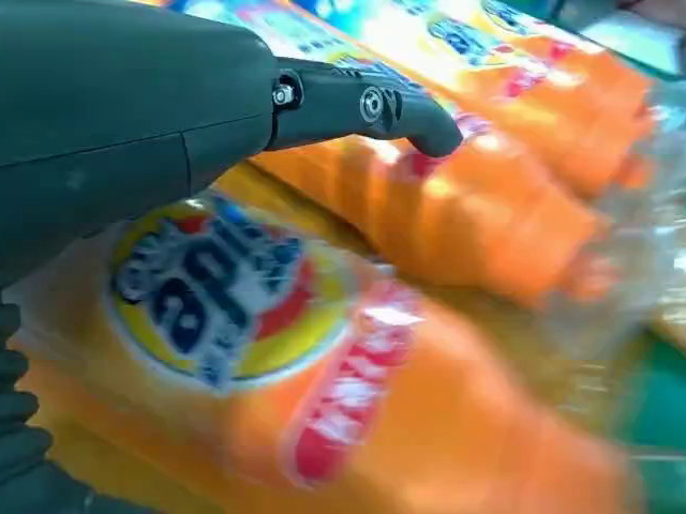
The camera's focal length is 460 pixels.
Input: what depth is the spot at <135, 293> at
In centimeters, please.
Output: 11.4 cm.
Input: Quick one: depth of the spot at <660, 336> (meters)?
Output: 0.196 m.
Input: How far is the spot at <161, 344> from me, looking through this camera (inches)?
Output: 4.4 in.
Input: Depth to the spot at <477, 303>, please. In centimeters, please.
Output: 18.5 cm.
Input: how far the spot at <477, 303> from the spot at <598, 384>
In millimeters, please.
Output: 54 mm.
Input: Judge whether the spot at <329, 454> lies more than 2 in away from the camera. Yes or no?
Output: Yes.
